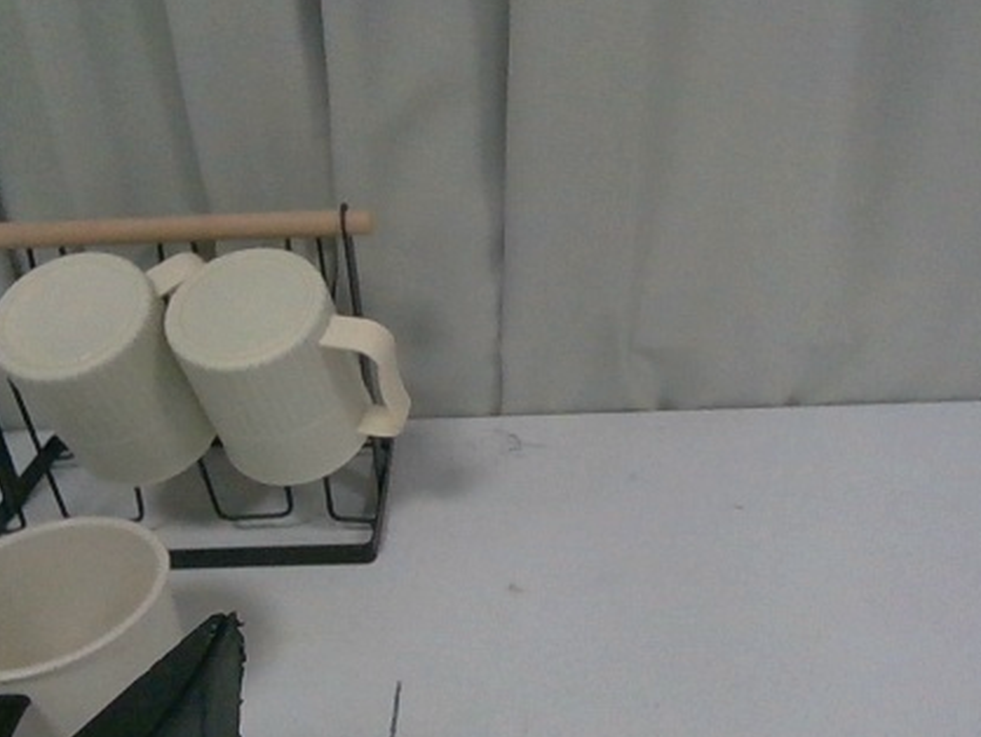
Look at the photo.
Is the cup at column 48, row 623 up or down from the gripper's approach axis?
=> Down
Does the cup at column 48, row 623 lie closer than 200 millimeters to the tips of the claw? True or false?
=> False
